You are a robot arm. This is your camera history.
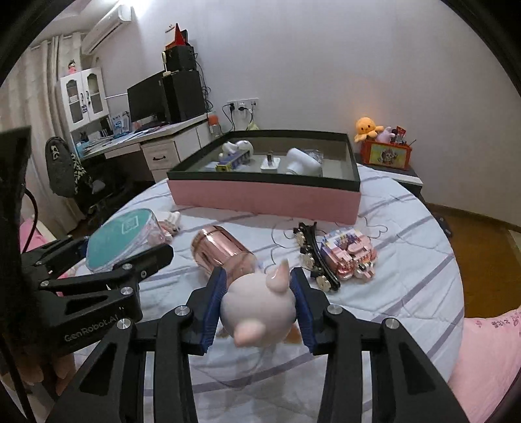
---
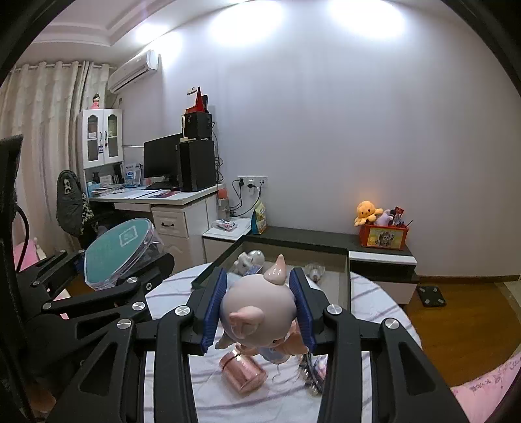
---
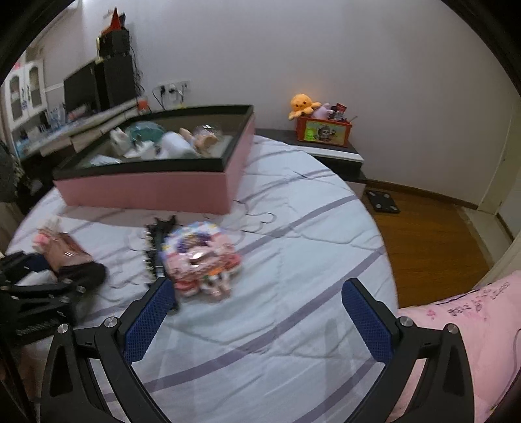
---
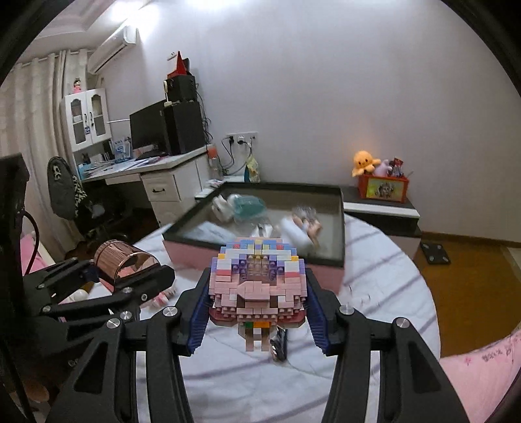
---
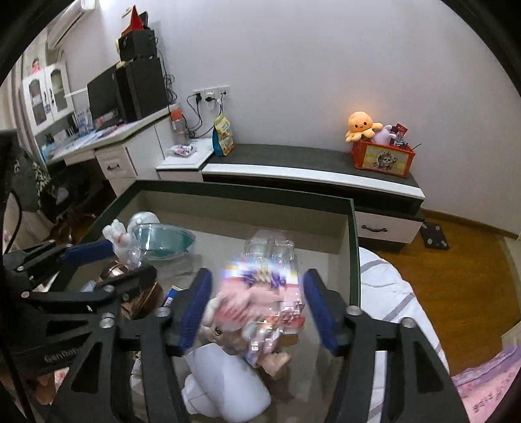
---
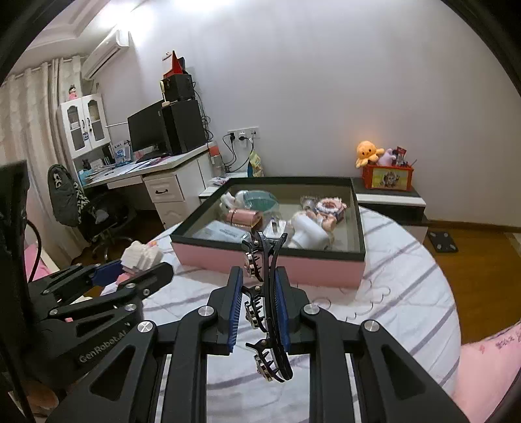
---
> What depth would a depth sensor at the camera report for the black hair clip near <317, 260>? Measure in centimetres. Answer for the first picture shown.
around 17.8 centimetres
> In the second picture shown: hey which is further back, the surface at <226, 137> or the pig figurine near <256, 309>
the surface at <226, 137>
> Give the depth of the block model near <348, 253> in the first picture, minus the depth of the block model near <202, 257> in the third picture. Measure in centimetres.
4.1 centimetres
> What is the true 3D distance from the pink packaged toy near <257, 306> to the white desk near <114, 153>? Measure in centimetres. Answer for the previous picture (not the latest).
around 107.9 centimetres
